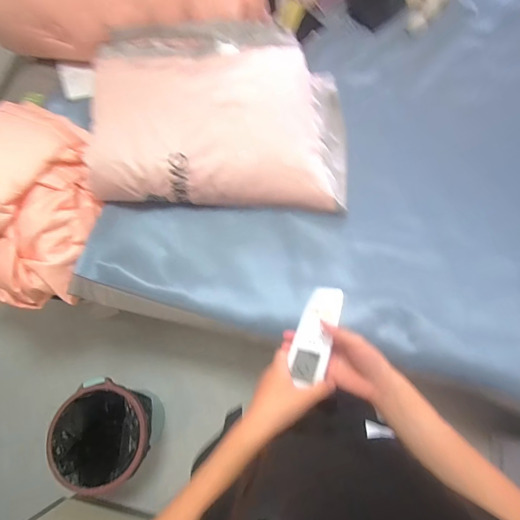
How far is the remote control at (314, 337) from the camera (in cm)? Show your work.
Edge pixels: (326, 287), (301, 386)
Actual size across the line of sight ≈ 14.3 cm
Apparent size = √((326 − 301)² + (386 − 287)²) = 102 px
Focal length ≈ 330 px
Distance = focal length × actual size ÷ apparent size = 330 × 14.3 ÷ 102 = 46.3 cm
